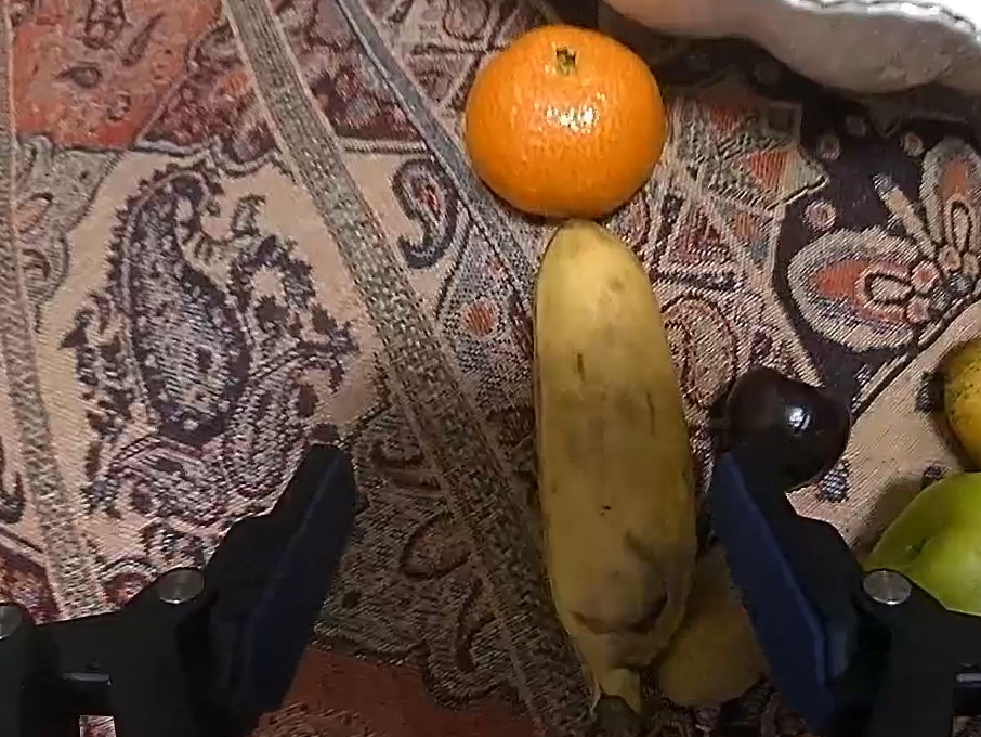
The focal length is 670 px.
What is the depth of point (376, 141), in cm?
17.6
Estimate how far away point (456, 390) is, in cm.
14.8
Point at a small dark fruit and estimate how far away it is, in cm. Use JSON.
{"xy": [764, 401], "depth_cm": 12.7}
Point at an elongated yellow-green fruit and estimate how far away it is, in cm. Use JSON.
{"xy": [607, 401], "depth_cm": 12.2}
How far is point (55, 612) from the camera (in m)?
0.120
